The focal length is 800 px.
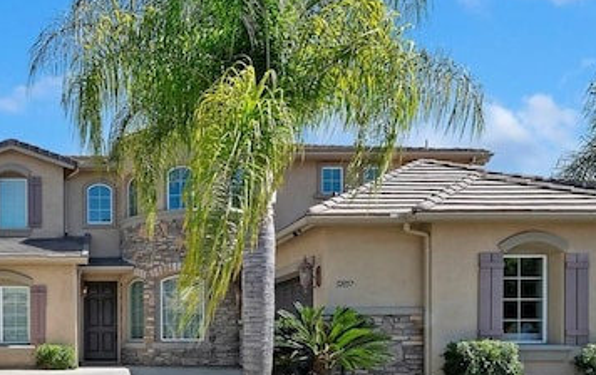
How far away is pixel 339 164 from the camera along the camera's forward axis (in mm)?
21847

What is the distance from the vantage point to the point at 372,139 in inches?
366

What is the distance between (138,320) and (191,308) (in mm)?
15265

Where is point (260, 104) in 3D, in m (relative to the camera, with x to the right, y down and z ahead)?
(-0.37, -0.81, 7.85)

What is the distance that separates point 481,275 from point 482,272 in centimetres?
6

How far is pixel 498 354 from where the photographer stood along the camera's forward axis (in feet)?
41.7

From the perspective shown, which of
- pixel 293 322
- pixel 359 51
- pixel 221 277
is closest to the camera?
pixel 221 277

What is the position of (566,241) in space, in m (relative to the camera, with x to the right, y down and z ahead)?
(4.62, 0.94, 13.83)

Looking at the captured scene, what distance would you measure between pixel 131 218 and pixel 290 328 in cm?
1047

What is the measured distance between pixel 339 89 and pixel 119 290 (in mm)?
15115

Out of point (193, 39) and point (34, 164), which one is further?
point (34, 164)

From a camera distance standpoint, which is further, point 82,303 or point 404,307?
point 82,303

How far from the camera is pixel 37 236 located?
2212 cm

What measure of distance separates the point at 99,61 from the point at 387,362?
7073 mm

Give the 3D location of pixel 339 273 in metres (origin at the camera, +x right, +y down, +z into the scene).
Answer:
(0.72, 1.51, 14.06)

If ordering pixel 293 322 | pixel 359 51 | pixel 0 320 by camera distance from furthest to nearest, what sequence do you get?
pixel 0 320 → pixel 293 322 → pixel 359 51

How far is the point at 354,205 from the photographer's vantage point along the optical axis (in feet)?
46.4

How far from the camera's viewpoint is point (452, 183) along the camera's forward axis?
15.3 m

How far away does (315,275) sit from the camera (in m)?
14.9

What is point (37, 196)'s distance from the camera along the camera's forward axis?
2227 cm

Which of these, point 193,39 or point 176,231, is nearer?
point 193,39

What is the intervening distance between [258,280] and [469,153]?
1449cm

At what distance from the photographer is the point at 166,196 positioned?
2152cm
